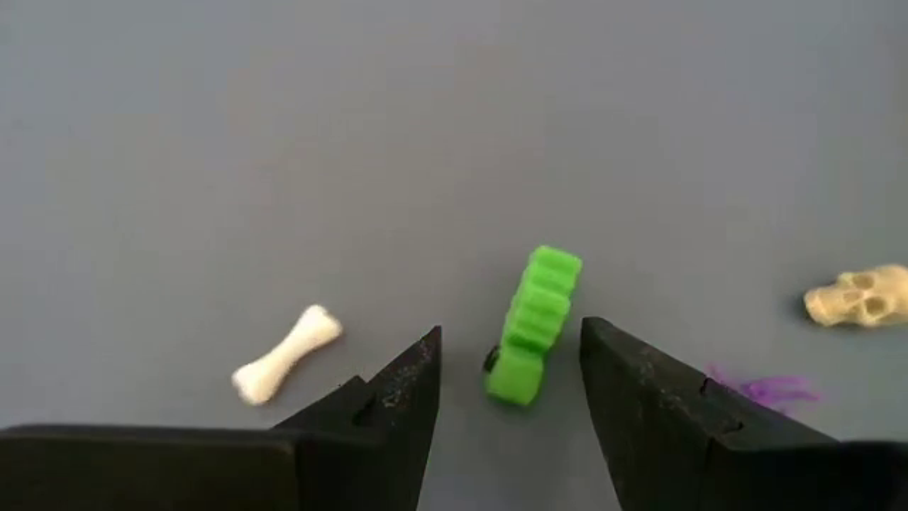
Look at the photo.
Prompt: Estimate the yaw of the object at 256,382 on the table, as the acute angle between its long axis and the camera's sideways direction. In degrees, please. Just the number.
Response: 47

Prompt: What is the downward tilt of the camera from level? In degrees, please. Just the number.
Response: 68

